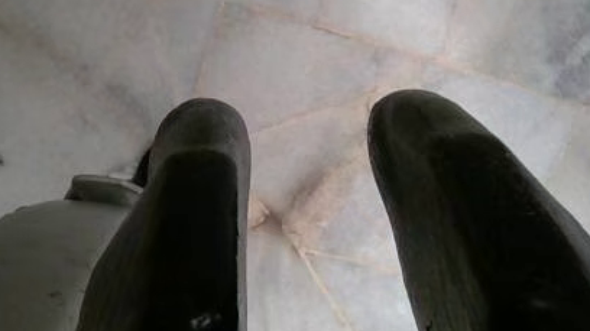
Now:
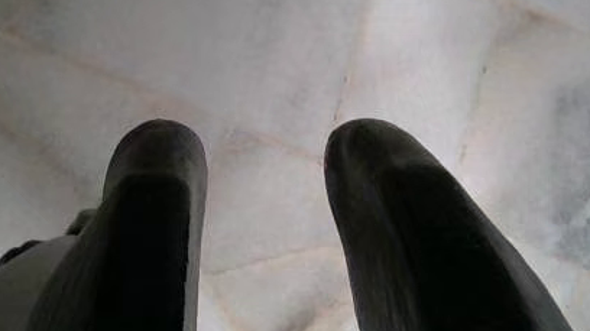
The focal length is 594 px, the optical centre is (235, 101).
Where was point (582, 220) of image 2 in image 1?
[576, 58]
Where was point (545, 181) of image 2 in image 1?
[538, 24]
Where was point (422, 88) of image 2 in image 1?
out of view
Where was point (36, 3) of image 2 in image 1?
out of view
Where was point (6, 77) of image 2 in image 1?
out of view
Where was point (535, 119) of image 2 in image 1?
out of view
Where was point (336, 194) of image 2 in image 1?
on the gripper
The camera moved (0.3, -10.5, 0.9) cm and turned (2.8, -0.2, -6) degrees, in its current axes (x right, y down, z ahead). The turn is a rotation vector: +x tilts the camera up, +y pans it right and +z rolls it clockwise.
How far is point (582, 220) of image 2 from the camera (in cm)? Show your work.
Same point in image 1: (576, 58)
Lens distortion: small
Corrected for the turn = (576, 58) rotated by (-2.8, 0.2, 6) degrees = (580, 123)
Shift in y = 123 - 220 = -97 px
Pixels from centre = 123 - 101 = 22 px
Depth = (focal length * move down - pixels from centre * move ahead) / shift = (594 * (-10.5) - 22 * 0.9) / (-97) = (-6237 - 19.8) / (-97) = -6256.8 / (-97) = 64.5 cm
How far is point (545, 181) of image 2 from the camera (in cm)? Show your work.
Same point in image 1: (538, 24)
Lens distortion: small
Corrected for the turn = (538, 24) rotated by (-2.8, 0.2, 6) degrees = (544, 85)
Shift in y = 85 - 181 = -96 px
Pixels from centre = 85 - 101 = -16 px
Depth = (focal length * move down - pixels from centre * move ahead) / shift = (594 * (-10.5) - (-16) * 0.9) / (-96) = (-6237 - (-14.4)) / (-96) = -6222.6 / (-96) = 64.8 cm
